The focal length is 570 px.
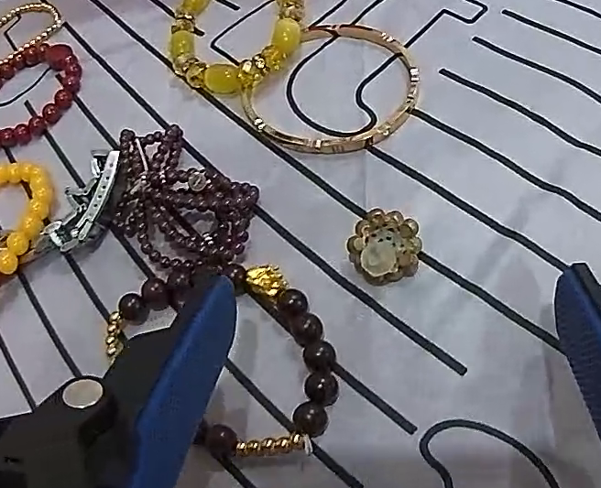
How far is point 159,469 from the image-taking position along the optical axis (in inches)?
3.18

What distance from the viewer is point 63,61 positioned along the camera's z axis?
0.223 meters

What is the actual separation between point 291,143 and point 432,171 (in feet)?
0.146

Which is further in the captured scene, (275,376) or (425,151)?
(425,151)

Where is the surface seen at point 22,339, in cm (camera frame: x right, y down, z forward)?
(-8.9, 3.4, 16.6)

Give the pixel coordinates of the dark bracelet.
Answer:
(320,355)

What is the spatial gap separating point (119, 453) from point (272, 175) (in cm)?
11.2

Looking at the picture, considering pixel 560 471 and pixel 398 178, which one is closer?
pixel 560 471

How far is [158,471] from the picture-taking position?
3.16 inches

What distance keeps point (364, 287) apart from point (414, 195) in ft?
0.101

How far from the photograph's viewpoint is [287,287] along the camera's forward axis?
154mm

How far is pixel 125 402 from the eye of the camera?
0.085m

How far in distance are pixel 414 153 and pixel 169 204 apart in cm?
7.4

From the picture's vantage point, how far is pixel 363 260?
146 mm

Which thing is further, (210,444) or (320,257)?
(320,257)

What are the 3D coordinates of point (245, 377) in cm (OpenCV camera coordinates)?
(-1.5, 3.5, 14.4)

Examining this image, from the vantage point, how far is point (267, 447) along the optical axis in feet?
0.424

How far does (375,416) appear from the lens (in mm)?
130
